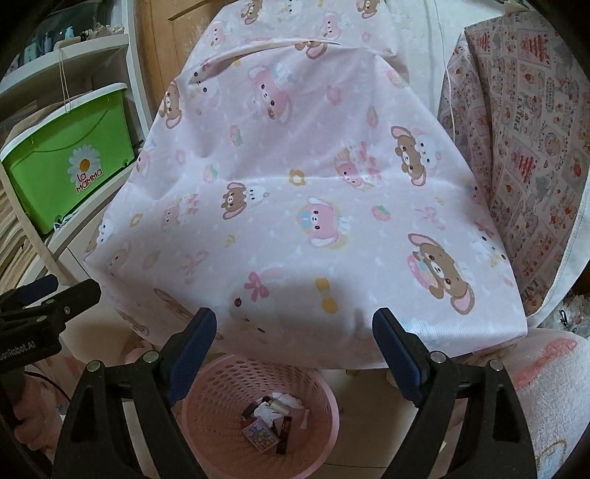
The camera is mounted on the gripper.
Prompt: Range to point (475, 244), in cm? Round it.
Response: about 19 centimetres

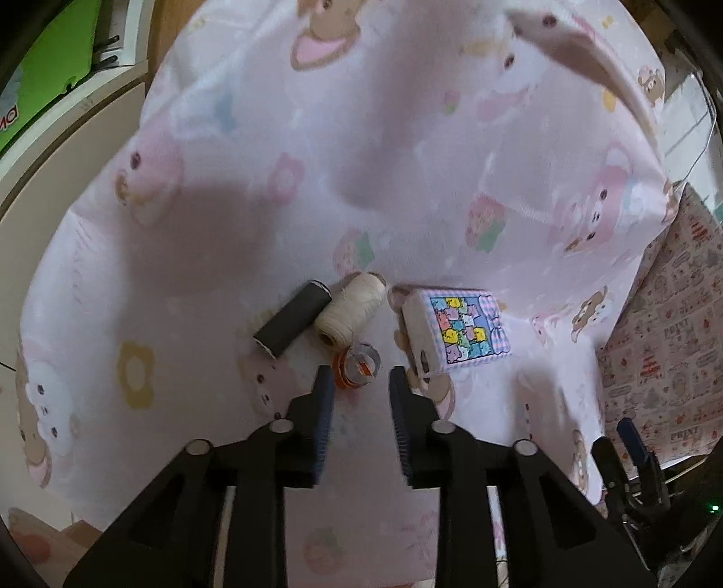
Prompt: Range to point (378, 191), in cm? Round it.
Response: about 14 centimetres

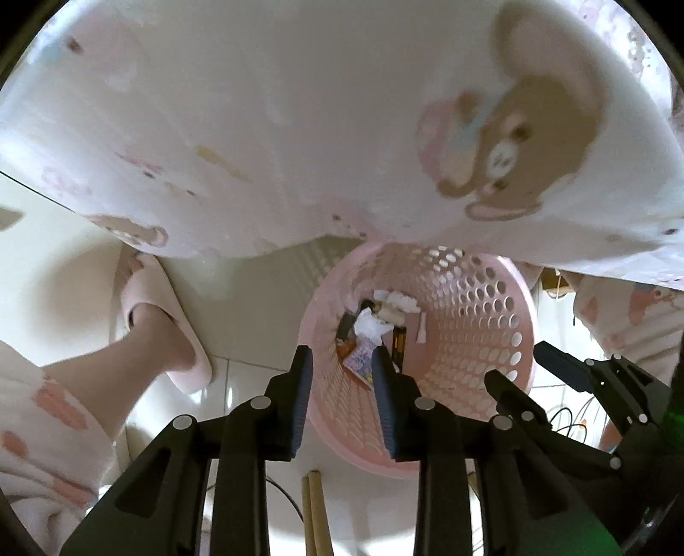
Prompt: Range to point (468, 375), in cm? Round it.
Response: about 31 centimetres

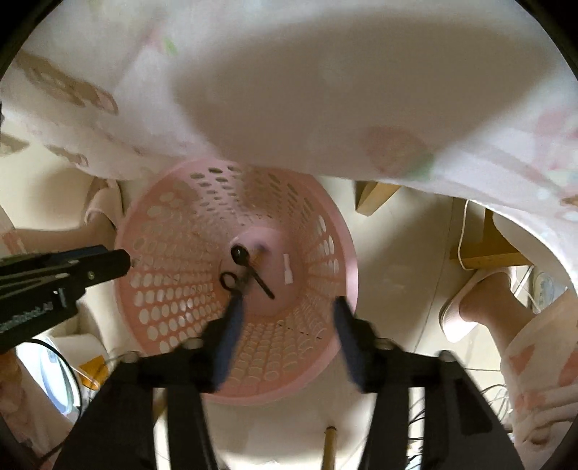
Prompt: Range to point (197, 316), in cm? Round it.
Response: about 29 centimetres

